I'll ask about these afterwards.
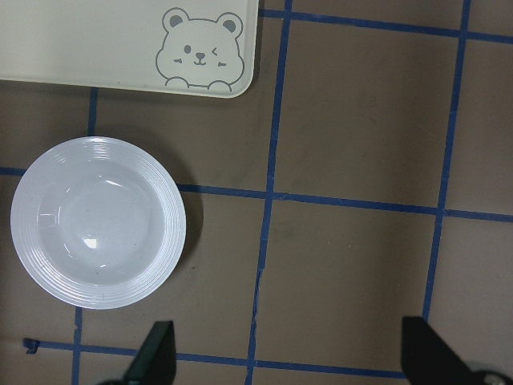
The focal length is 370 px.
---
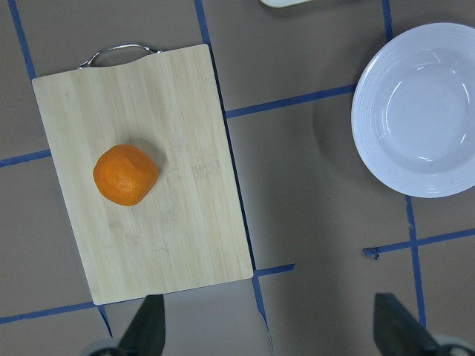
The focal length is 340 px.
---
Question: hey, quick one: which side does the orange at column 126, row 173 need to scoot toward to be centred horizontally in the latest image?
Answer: Right.

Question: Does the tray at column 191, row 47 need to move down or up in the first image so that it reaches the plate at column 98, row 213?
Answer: Down.

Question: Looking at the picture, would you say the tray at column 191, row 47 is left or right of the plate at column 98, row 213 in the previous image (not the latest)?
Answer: Right.

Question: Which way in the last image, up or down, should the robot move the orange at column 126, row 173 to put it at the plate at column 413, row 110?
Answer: Up.

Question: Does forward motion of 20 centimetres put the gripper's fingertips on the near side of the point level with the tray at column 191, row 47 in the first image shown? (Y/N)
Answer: Y.

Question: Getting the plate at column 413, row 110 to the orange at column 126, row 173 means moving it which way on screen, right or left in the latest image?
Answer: Left.

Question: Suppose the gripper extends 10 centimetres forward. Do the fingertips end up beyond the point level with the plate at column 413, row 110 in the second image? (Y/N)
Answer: N.

